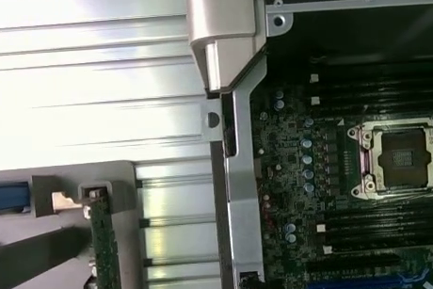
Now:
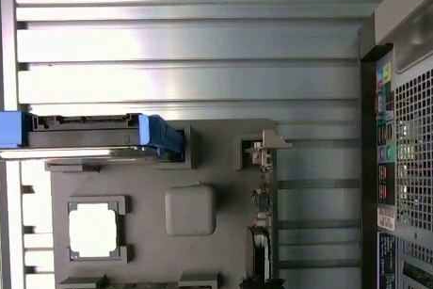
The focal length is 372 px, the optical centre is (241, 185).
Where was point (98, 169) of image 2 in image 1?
out of view
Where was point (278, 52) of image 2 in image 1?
[130, 93]
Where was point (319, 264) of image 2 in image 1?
out of view
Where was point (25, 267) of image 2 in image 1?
out of view
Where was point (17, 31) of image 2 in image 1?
out of view
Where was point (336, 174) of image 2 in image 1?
[196, 210]
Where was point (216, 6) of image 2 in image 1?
[67, 52]
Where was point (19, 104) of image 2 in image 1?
out of view
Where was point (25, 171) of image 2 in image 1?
out of view
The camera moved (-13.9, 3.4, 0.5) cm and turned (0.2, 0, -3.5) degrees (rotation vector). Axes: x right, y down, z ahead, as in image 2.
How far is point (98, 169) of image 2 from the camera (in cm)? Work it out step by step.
Same point in image 1: out of view, so can't triangulate
Depth ≈ 35.2 cm
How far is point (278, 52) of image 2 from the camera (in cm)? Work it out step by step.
Same point in image 1: (130, 93)
Lens distortion: small
Without the rotation = (130, 93) rotated by (-0.2, 0, 3.5) degrees = (136, 88)
Disparity in x = 136 - 278 = -142 px
Pixels from centre = 136 - 241 = -105 px
Depth = (focal length * move right - pixels from centre * move ahead) / disparity = (372 * (-13.9) - (-105) * 0.5) / (-142) = (-5170.8 - (-52.5)) / (-142) = -5118.3 / (-142) = 36.0 cm
